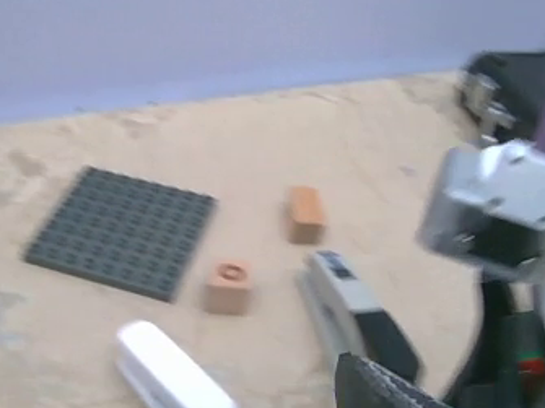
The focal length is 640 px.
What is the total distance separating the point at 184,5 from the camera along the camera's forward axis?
0.685 metres

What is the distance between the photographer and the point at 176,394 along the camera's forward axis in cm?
36.4

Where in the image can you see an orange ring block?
(228, 286)

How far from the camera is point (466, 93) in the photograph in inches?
30.38

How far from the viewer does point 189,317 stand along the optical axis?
0.471 meters

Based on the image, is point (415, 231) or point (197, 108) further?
point (197, 108)

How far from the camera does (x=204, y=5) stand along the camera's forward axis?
0.695 m

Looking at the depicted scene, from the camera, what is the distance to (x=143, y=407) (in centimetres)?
40.5

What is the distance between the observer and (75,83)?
0.682 m

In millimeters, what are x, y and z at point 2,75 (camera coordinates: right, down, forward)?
(-280, -134, 640)

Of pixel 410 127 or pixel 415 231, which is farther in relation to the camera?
pixel 410 127

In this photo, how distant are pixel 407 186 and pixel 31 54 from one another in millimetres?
403

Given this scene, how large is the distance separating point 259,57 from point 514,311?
56.7cm

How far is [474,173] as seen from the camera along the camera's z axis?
21.0 centimetres

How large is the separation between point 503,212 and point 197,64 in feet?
1.909

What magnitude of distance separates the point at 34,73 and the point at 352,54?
0.386m

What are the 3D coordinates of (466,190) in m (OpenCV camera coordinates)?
(0.057, -0.003, 0.200)
